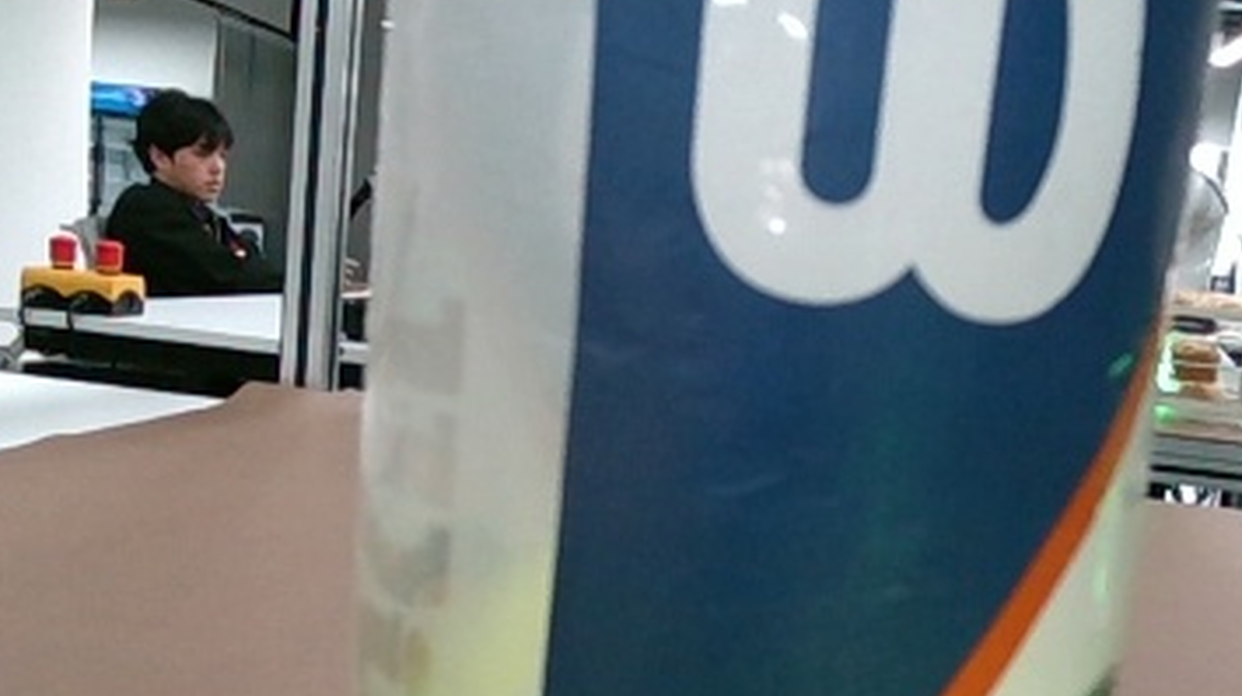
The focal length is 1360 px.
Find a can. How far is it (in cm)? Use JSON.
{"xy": [802, 452], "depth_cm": 9.8}
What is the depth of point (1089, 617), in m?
0.111
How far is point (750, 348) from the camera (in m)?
0.097
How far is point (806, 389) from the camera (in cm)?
9.7
